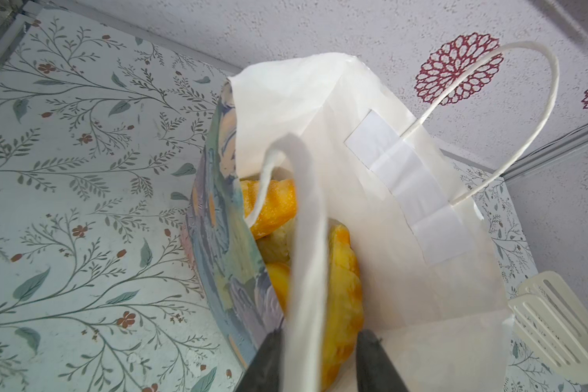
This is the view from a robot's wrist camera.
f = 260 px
Check: the paper bag seen at (394,206) lies to the left of the end effector?
no
What distance separates the paper bag seen at (394,206) from the camera?
Roughly 243 mm from the viewpoint.
